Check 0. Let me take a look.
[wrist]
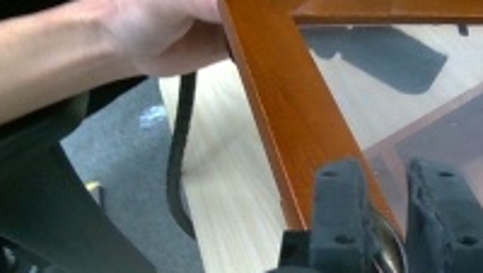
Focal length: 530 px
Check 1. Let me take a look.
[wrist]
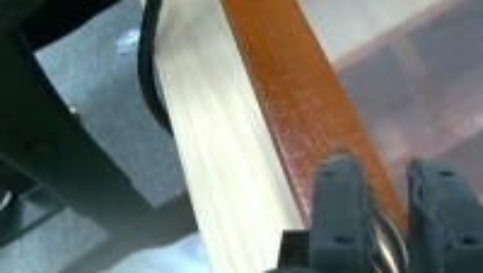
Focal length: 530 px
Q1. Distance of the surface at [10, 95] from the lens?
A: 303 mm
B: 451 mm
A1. B

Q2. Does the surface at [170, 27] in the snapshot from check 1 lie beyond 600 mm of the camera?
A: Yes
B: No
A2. B

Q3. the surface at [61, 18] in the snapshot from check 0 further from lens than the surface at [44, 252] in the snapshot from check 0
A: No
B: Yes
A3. A

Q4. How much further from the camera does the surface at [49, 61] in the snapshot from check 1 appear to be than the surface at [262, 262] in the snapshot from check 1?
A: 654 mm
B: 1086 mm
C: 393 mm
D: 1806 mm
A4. D

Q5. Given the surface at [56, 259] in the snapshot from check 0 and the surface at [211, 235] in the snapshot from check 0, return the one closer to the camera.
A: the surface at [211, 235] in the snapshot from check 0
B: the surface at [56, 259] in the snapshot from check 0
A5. A

